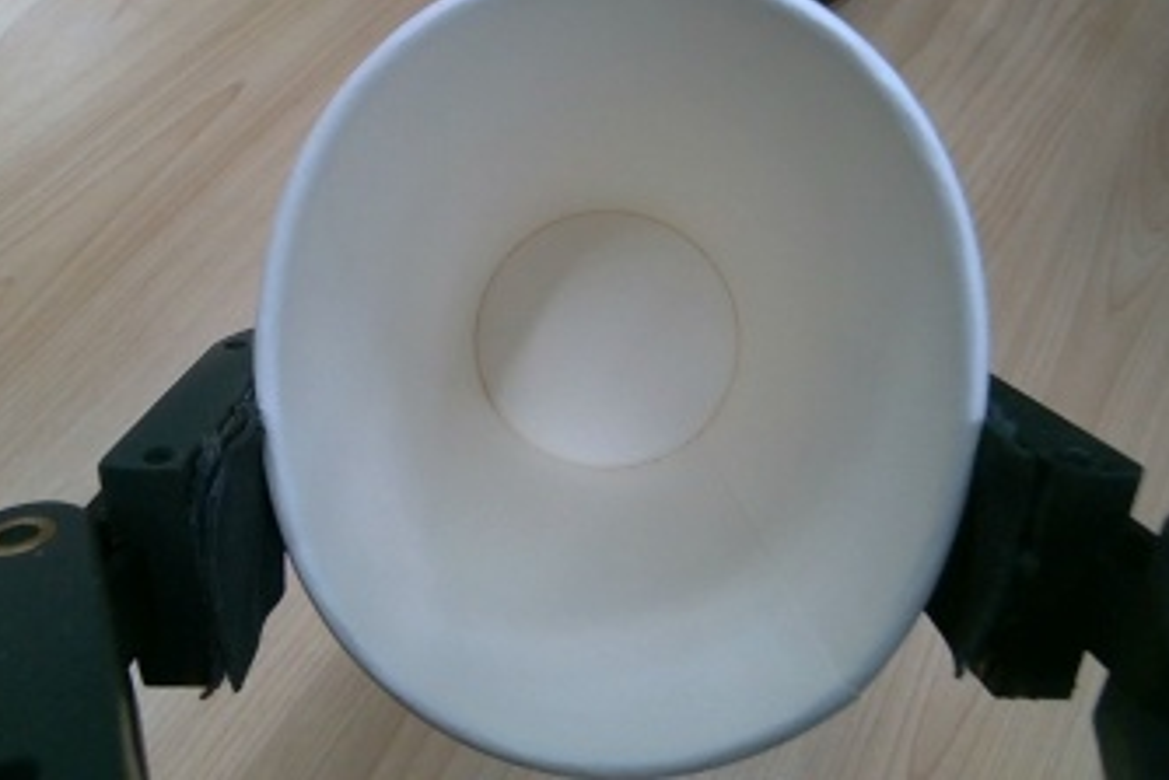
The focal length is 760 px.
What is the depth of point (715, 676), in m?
0.08
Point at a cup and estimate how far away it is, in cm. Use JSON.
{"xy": [621, 351], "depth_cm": 13.4}
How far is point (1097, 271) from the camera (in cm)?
28.1
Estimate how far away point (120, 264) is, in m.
0.22
